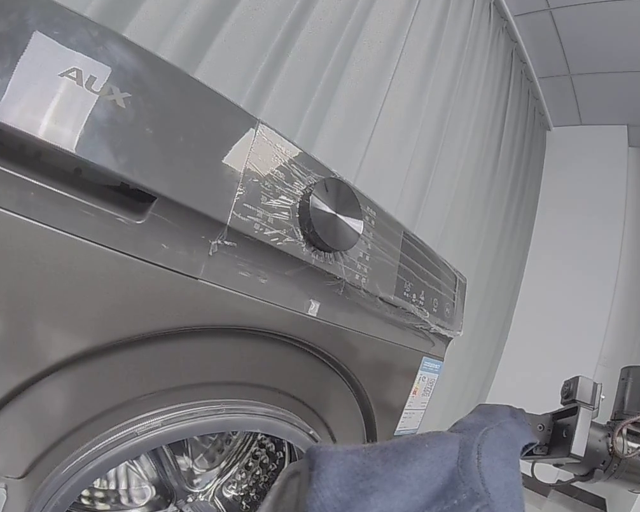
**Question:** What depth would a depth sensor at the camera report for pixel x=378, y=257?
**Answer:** 31.7 cm

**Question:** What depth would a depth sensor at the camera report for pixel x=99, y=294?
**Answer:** 17.0 cm

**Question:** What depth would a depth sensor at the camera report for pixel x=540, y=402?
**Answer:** 192.5 cm

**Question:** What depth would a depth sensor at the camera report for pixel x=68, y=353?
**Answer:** 16.1 cm

